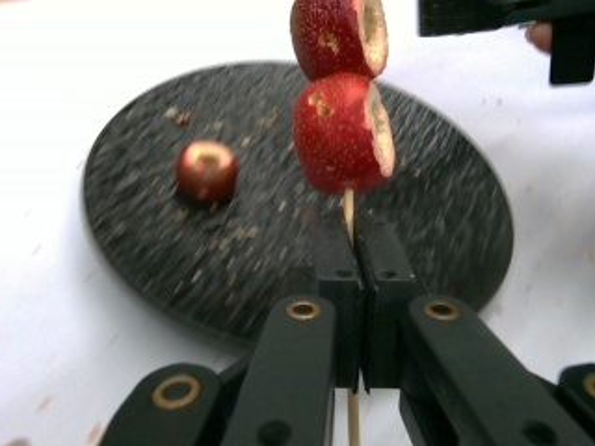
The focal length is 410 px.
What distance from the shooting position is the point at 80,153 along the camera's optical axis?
0.223 metres

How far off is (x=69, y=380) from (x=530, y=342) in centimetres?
18.9

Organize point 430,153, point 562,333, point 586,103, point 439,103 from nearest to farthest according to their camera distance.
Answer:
point 562,333 < point 430,153 < point 439,103 < point 586,103

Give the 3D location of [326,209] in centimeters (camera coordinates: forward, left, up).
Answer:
(20.6, -1.5, 0.7)

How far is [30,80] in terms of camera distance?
0.261 meters

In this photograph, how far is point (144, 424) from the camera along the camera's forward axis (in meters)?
0.052

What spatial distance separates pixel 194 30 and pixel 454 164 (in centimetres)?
24.3

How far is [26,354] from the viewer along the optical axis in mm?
149

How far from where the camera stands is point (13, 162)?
0.696 ft

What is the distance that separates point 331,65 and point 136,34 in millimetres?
286

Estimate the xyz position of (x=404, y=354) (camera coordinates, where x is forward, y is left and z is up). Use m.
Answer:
(0.074, -0.020, -0.024)

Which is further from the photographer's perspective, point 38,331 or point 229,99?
point 229,99

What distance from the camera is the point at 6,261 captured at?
173 millimetres

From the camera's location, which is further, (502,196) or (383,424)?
(502,196)

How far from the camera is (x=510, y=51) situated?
0.399 metres

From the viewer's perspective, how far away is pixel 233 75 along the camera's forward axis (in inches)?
10.21

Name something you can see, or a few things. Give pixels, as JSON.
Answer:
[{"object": "skewer", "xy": [346, 210]}]

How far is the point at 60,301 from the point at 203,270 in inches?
2.33
